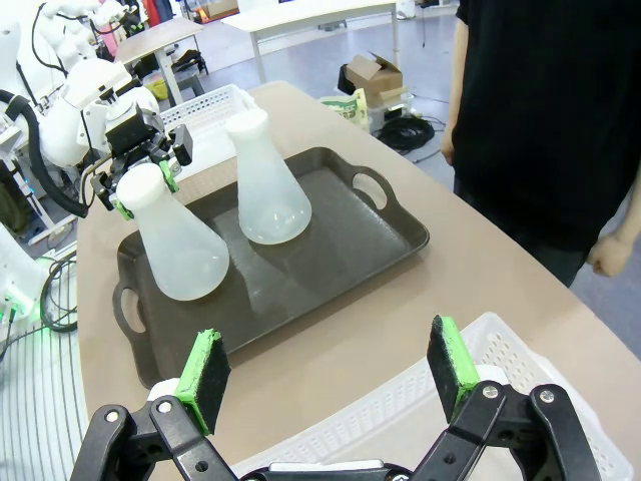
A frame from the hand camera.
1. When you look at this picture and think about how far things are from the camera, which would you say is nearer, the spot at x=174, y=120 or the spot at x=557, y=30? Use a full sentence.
Checking the spot at x=174, y=120 against the spot at x=557, y=30, the one with less depth is the spot at x=557, y=30.
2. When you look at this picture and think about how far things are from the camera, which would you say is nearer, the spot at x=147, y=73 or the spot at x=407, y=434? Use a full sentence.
Checking the spot at x=147, y=73 against the spot at x=407, y=434, the one with less depth is the spot at x=407, y=434.
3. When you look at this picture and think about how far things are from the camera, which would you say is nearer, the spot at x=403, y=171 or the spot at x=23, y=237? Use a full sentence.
Checking the spot at x=403, y=171 against the spot at x=23, y=237, the one with less depth is the spot at x=403, y=171.
